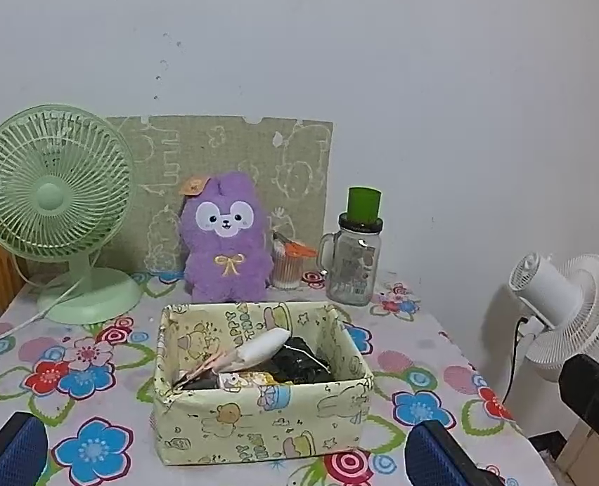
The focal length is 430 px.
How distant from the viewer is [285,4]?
0.658 m

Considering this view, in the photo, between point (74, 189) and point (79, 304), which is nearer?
point (74, 189)

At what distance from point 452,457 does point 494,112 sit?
0.868 metres

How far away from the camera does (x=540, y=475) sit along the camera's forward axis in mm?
384

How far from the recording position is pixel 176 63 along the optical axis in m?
0.655

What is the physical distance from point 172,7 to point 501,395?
3.345 ft

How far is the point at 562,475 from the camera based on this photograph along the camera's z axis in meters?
1.206

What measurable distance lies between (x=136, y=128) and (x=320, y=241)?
372mm

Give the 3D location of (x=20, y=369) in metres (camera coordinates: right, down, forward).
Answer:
(-0.356, 0.159, 0.456)

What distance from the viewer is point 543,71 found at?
793 millimetres

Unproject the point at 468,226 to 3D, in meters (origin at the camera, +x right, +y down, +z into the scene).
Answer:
(0.365, -0.042, 0.883)

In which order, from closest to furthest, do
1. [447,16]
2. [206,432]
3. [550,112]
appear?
[206,432] → [447,16] → [550,112]

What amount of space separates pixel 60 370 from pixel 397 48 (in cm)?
75.4

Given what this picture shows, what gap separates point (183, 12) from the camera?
626 mm

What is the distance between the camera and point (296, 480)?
370 millimetres

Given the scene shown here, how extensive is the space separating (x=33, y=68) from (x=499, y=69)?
874 millimetres

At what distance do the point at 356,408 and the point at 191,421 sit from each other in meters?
0.153

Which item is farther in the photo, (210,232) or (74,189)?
(210,232)

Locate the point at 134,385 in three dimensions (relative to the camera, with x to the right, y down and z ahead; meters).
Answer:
(-0.195, 0.171, 0.470)

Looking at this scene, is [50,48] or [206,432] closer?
[206,432]

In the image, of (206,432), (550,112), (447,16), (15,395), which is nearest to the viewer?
(206,432)

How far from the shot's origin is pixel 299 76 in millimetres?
709

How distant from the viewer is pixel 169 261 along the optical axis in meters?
0.772
